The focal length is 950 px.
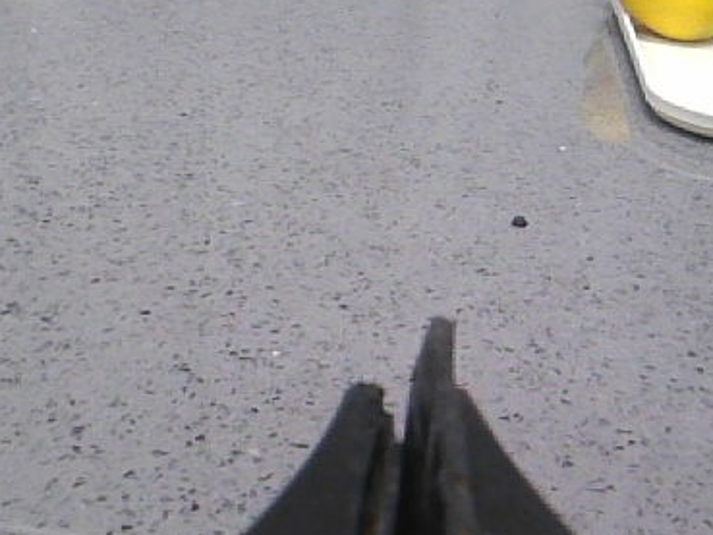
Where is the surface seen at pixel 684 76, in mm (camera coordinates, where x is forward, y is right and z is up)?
(496, 176, 102)

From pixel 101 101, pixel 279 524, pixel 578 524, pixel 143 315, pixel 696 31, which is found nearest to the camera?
pixel 279 524

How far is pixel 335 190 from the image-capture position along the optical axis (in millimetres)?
340

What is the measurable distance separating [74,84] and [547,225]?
210mm

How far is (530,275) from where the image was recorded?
0.978 feet

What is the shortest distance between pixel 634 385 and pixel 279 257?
4.44 inches

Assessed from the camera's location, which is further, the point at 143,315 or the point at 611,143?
the point at 611,143

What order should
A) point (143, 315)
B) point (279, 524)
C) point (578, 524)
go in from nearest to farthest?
point (279, 524), point (578, 524), point (143, 315)

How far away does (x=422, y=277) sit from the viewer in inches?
11.48

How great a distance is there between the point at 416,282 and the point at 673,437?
0.294 feet

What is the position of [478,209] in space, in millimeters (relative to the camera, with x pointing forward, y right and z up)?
(336, 44, 21)

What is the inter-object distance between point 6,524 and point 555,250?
0.623 feet

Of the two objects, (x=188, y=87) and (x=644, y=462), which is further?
(x=188, y=87)

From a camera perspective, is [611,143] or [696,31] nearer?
[611,143]

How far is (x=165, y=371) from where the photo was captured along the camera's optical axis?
24.0 cm

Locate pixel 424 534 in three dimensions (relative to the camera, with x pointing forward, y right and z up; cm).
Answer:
(9.9, 0.7, -2.8)

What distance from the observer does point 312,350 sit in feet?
0.833

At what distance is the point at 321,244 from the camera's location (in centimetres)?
30.4

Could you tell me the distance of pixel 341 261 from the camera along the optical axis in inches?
11.63

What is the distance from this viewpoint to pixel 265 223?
1.029ft

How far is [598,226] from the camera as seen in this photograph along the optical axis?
332 millimetres

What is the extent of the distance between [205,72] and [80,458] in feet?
0.843

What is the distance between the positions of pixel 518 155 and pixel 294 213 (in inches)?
4.37
